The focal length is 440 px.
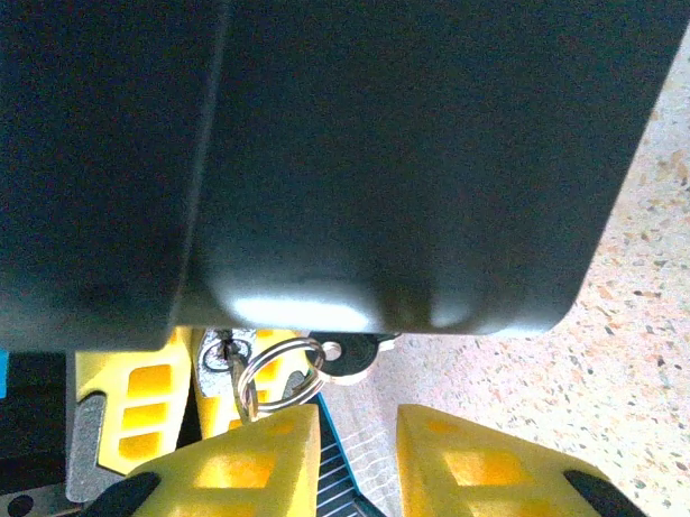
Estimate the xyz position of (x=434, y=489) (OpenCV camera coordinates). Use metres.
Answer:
(0.012, 0.031, 0.058)

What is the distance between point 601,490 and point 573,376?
0.10 metres

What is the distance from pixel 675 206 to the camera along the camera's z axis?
98 millimetres

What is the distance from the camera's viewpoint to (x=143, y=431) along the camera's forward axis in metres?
0.11

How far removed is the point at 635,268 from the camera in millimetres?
112

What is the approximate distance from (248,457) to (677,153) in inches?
4.23

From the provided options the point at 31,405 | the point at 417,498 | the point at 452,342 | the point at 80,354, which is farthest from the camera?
the point at 452,342

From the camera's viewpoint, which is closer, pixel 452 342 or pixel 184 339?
pixel 184 339

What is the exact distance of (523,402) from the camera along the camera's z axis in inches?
7.01

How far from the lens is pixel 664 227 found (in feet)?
0.34

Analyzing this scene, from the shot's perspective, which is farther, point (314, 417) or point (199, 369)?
point (199, 369)

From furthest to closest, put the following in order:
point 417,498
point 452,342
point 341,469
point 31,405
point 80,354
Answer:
point 341,469 > point 452,342 > point 31,405 > point 80,354 > point 417,498

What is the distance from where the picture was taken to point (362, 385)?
15.72 inches

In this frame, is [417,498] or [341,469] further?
[341,469]

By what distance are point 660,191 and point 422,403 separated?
0.21m

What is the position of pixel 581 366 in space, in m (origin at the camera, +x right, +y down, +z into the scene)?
(0.078, 0.035, 0.141)

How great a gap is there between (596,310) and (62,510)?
6.77 inches

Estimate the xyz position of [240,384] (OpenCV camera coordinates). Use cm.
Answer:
(-2.7, 3.3, 11.5)

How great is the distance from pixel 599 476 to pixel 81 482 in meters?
0.12

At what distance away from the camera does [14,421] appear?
13.6 cm

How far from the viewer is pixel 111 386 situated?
102mm

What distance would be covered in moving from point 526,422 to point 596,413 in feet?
0.14

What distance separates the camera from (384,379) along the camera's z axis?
335 millimetres
